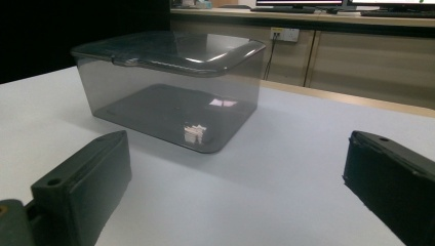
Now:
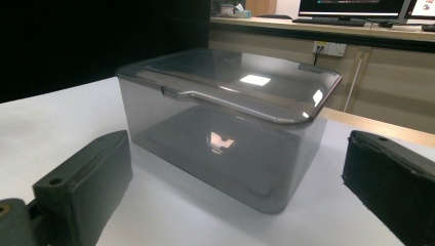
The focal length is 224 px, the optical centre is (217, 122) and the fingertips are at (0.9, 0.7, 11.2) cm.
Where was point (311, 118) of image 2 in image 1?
[228, 69]
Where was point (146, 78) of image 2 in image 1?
[98, 53]
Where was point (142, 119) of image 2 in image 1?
[101, 95]
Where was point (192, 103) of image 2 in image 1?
[138, 68]
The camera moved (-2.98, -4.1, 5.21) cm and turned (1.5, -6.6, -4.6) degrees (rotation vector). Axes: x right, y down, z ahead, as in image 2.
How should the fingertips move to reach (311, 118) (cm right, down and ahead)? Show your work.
Same point in image 1: (228, 69)
Lens distortion: small
Corrected for the turn = (228, 69) rotated by (-1.5, 6.6, 4.6) degrees = (258, 77)
Disparity in x = 258 − 311 = -53 px
Pixels from centre = 258 − 217 = 41 px
Depth = (focal length × move right − pixels from centre × move ahead) ÷ disparity = (224 × (-2.98) − 41 × 5.21) ÷ (-53) = (-667.52 − 213.61) ÷ (-53) = -881.13 ÷ (-53) = 16.6 cm
Right of the camera = (x − centre x) × depth ÷ focal length = (311 − 217) × 16.6 ÷ 224 = 7.0 cm
Down from the camera = (y − centre y) × depth ÷ focal length = (118 − 122) × 16.6 ÷ 224 = -0.3 cm
From the fingertips = (right, down, depth) − fingertips = (7.0, -0.3, 16.6) − (0.9, 0.7, 11.2) = (6.1, -1.0, 5.4) cm
If I closed now, would that point be between the fingertips? no
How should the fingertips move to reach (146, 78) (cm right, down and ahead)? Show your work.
Same point in image 1: (98, 53)
Lens distortion: small
Corrected for the turn = (98, 53) rotated by (-1.5, 6.6, 4.6) degrees = (135, 55)
Disparity in y = 55 − 78 = -23 px
Pixels from centre = 55 − 122 = -67 px
Depth = (focal length × move down − pixels from centre × move ahead) ÷ disparity = (224 × (-4.1) − (-67) × 5.21) ÷ (-23) = (-918.4 − (-349.07)) ÷ (-23) = -569.33 ÷ (-23) = 24.8 cm
Right of the camera = (x − centre x) × depth ÷ focal length = (146 − 217) × 24.8 ÷ 224 = -7.9 cm
Down from the camera = (y − centre y) × depth ÷ focal length = (78 − 122) × 24.8 ÷ 224 = -4.9 cm
From the fingertips = (right, down, depth) − fingertips = (-7.9, -4.9, 24.8) − (0.9, 0.7, 11.2) = (-8.8, -5.6, 13.6) cm
If I closed now, would that point be between the fingertips? no
